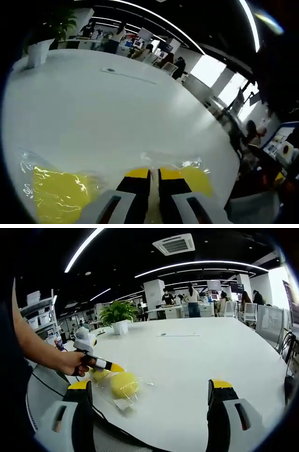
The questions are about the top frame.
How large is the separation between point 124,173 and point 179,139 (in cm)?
15.8

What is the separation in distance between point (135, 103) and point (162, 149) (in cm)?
13.9

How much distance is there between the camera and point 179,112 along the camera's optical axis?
0.36m

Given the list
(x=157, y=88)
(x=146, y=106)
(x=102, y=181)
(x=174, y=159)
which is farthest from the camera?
(x=157, y=88)

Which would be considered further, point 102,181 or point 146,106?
point 146,106

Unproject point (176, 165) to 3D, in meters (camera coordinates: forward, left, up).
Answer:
(0.172, -0.042, -0.085)

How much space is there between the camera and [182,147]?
220 millimetres

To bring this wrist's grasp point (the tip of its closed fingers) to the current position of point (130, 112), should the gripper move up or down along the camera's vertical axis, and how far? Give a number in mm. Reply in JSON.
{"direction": "up", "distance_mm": 70}

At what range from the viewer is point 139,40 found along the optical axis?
2.26 meters

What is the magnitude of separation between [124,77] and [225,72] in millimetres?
4714

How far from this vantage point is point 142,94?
0.31 metres

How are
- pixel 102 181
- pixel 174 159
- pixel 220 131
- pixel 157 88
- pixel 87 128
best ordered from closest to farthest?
pixel 102 181 → pixel 87 128 → pixel 174 159 → pixel 157 88 → pixel 220 131

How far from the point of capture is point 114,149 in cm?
14.0

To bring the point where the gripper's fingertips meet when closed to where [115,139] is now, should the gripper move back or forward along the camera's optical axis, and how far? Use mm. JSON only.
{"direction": "forward", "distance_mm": 29}

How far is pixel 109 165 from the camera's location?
11.7cm

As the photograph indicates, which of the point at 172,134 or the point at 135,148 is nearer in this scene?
the point at 135,148

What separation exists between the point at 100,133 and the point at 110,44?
2.57m

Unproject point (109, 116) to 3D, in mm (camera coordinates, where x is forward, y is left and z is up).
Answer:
(180, 88, 10)

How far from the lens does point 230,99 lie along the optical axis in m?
3.06

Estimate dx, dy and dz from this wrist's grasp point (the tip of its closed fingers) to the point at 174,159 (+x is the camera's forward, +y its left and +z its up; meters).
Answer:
(0.059, -0.042, -0.025)

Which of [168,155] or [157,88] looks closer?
[168,155]

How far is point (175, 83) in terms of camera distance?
2.385 feet

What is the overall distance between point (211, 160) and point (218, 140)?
0.19 m

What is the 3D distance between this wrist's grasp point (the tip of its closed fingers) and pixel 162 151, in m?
0.06

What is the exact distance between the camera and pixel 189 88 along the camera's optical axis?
4.346 ft

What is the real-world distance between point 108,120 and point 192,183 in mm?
174

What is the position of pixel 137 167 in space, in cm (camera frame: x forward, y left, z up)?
(13.7, 2.6, -7.0)
